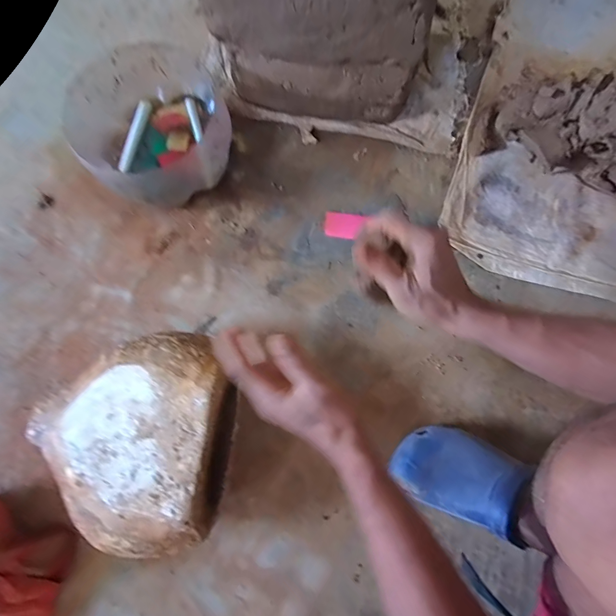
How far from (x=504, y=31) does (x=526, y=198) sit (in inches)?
13.37

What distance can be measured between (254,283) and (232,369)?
25.9 centimetres

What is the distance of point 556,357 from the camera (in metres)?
0.32

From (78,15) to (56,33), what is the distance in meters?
0.06

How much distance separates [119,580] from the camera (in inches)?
18.26

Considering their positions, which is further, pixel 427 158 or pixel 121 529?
pixel 427 158

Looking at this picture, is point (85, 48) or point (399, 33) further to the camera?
point (85, 48)

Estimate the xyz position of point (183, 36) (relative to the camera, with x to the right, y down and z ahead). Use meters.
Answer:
(-0.254, -0.555, 0.705)

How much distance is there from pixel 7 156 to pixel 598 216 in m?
1.04

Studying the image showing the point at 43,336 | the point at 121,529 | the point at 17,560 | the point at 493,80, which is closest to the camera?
the point at 121,529

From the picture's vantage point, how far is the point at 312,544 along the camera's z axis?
487 mm

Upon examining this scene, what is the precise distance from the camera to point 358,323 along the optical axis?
0.55 m

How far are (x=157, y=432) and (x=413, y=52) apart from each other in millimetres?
600

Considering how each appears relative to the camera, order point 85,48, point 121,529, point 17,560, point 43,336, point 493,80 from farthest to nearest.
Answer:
1. point 85,48
2. point 493,80
3. point 43,336
4. point 17,560
5. point 121,529

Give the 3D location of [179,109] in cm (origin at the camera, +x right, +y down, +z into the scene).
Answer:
(-23.6, -36.5, 63.4)

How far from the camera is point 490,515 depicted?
41.5cm

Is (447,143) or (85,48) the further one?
(85,48)

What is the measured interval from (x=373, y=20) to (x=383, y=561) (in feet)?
1.96

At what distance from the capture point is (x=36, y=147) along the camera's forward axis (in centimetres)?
64.0

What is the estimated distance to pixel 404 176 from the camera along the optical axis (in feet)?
2.00

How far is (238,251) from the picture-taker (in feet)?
1.94

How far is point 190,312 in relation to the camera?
56.6 cm

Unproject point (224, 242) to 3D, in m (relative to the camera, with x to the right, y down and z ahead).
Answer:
(-0.144, -0.112, 0.595)
